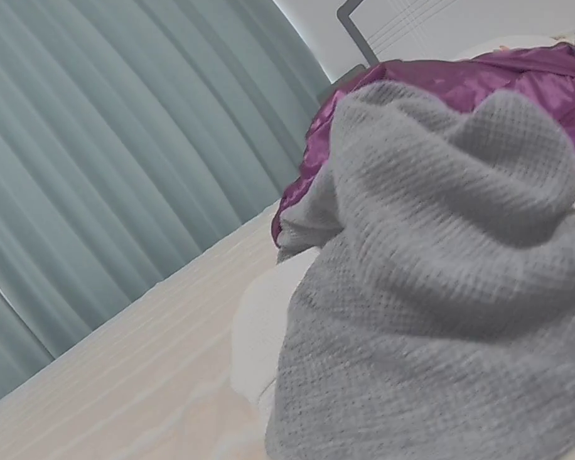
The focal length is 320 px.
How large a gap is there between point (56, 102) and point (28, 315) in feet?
2.916

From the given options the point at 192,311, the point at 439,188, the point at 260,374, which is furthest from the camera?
the point at 192,311

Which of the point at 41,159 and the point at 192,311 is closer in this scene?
the point at 192,311

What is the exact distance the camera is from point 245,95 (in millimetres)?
1402

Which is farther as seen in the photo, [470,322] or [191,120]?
[191,120]

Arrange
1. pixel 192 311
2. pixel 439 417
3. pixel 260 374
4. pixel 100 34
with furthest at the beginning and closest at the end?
1. pixel 100 34
2. pixel 192 311
3. pixel 260 374
4. pixel 439 417

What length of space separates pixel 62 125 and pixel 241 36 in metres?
0.849

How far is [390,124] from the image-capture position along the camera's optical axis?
12.8 cm

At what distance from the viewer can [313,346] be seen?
130 mm

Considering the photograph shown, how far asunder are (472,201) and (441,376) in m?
0.058

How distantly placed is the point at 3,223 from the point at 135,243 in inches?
22.30

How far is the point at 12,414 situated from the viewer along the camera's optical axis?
464mm

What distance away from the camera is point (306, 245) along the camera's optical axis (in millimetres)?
259

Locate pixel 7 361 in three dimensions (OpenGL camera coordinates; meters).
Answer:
(-1.160, -0.498, -0.948)

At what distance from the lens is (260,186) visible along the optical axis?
55.30 inches

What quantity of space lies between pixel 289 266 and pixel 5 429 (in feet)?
2.114

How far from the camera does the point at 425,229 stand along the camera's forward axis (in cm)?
11.0

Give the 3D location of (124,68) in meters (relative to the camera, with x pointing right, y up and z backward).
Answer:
(-0.599, 0.692, -1.195)

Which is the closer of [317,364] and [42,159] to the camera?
[317,364]

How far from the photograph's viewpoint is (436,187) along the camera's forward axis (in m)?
0.115

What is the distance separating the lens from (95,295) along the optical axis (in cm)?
111.4

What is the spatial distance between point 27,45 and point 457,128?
160.9 cm

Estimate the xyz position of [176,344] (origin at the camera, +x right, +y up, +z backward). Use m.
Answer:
(-0.126, -0.130, -0.344)
